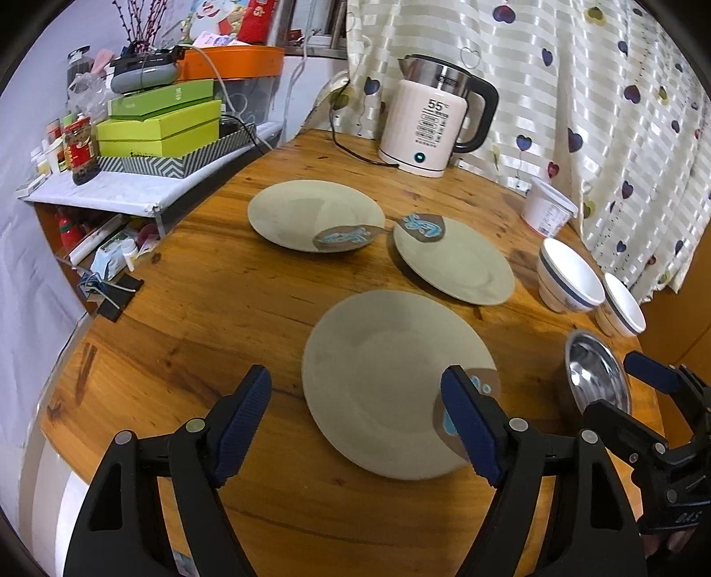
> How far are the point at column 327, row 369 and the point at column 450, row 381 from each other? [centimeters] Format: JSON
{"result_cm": 9.4}
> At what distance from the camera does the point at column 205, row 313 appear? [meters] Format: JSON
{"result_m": 0.197}
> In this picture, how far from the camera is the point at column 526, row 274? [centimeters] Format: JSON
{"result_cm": 32.8}
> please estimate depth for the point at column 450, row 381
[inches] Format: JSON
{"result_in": 4.0}
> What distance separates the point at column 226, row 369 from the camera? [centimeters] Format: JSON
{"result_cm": 17.1}
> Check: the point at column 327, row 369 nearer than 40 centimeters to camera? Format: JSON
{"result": true}
